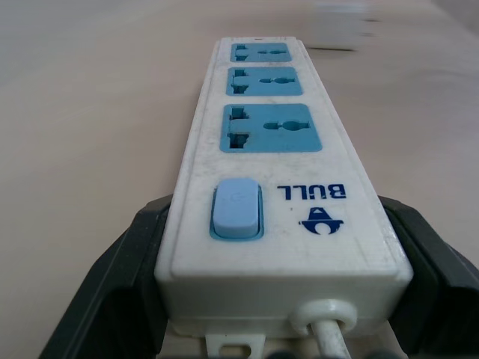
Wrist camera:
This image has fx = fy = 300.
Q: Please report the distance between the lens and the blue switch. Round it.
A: 7 centimetres
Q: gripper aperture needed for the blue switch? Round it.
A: 1 centimetre
